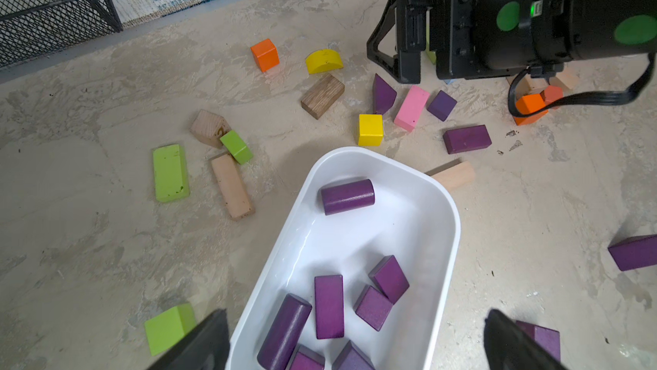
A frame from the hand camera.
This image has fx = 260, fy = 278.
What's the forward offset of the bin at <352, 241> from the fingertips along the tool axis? 0.176m
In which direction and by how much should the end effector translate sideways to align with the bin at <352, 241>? left by 0.007m
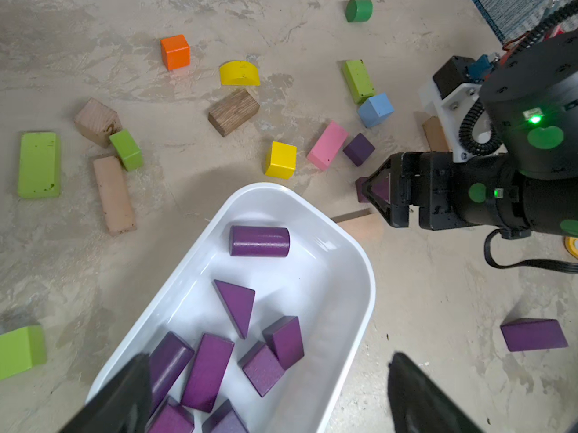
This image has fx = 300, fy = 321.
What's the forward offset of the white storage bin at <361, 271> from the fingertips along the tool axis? 0.160m
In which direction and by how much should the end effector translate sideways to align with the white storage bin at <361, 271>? right by 0.086m
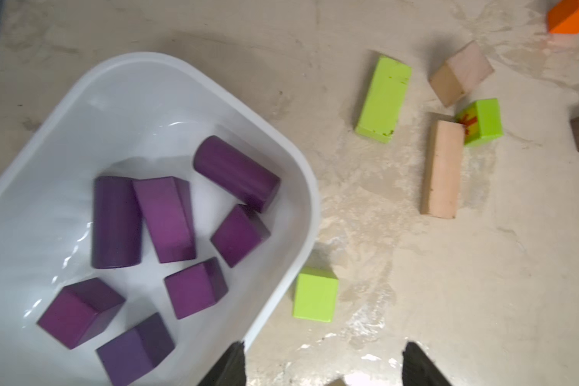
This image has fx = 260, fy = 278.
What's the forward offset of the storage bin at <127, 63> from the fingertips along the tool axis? 0.104m
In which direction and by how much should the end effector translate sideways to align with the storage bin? left by 0.112m
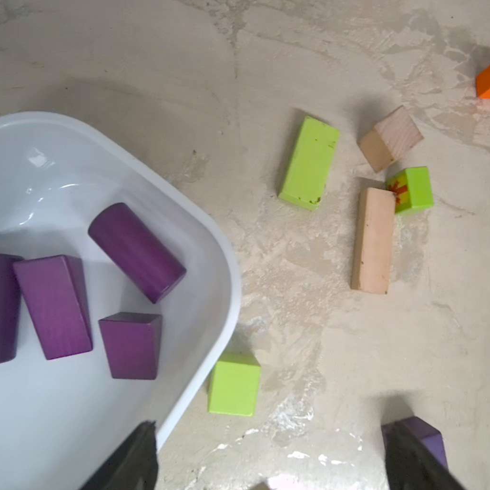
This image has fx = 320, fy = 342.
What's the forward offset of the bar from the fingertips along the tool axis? 0.099m
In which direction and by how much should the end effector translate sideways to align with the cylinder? left by 0.083m
